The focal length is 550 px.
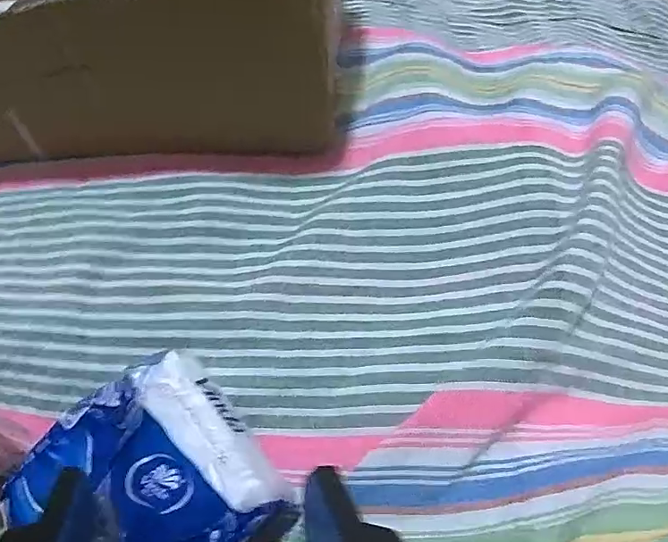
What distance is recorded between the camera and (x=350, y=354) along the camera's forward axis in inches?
5.52

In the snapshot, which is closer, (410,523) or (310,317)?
(410,523)

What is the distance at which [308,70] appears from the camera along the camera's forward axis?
0.505 feet

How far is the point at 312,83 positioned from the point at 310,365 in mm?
82

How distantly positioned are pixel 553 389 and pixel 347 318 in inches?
2.25

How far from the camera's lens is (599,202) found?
0.152 m

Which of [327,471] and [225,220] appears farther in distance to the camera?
[225,220]

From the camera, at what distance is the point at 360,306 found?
5.79 inches

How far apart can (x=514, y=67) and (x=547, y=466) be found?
164 millimetres

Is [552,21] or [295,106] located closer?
[295,106]

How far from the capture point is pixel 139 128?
17.5cm

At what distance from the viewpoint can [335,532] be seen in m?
0.095

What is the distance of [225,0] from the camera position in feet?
0.437

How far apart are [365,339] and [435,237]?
3.7 cm

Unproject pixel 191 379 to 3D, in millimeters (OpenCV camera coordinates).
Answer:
(-36, 28, 135)

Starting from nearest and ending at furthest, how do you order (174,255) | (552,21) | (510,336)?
(510,336), (174,255), (552,21)

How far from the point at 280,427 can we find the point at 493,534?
59 mm

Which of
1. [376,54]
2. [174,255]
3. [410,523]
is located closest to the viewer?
[410,523]

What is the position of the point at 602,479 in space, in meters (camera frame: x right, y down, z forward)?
(0.065, 0.045, 0.112)

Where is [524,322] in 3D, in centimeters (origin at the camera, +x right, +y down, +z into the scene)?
(5.0, 1.2, 13.6)

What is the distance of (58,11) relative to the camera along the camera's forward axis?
13.3 centimetres

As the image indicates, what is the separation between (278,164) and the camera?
17.9 centimetres
